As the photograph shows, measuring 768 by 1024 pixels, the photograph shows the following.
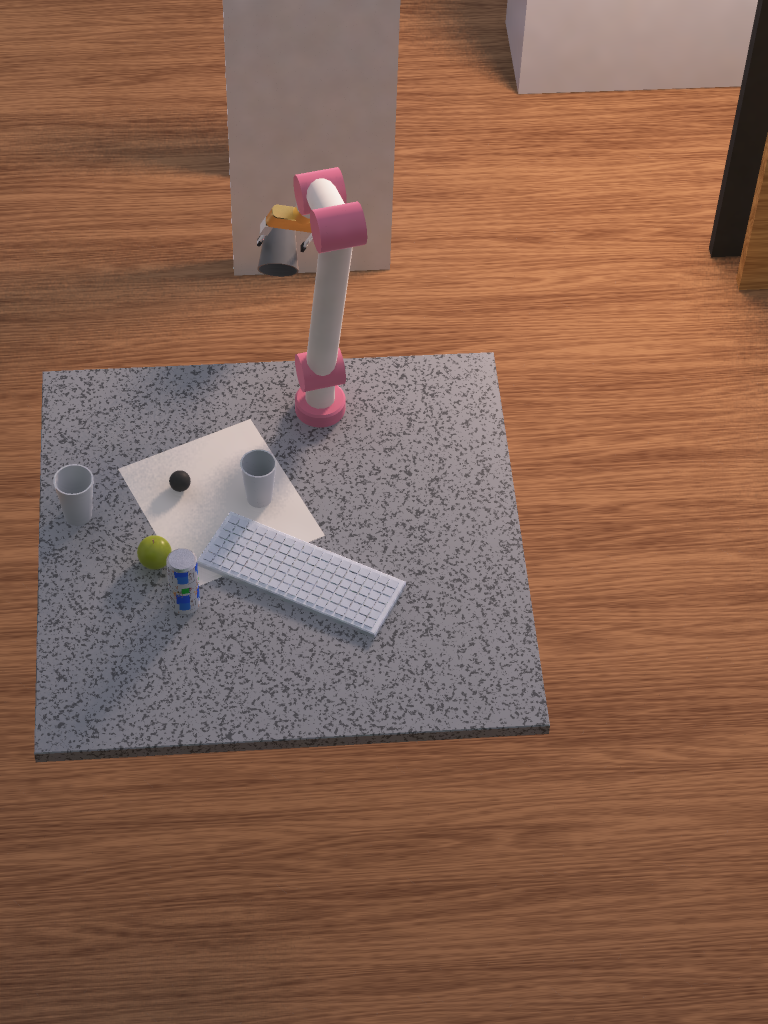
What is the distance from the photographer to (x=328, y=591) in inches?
153.03

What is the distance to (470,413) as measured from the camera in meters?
4.175

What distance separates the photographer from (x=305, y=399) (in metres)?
4.140

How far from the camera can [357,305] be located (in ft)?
17.902

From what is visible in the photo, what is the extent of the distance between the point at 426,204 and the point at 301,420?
5.537 feet

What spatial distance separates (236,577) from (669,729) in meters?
1.240

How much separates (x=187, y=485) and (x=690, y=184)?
7.401 ft

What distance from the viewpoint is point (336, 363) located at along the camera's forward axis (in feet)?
13.285

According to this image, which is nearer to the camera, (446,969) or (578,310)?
(446,969)

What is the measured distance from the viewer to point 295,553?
12.907ft

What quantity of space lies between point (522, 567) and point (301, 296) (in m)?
1.715

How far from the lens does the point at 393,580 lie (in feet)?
12.802

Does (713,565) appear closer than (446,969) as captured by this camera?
No

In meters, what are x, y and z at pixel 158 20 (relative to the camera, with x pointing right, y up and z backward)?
(-0.635, 1.384, -6.120)

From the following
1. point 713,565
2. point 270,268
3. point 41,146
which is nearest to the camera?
point 270,268

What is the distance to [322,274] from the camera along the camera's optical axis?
147.14 inches

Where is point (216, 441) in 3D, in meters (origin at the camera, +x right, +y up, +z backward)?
(-0.317, 0.133, -4.115)
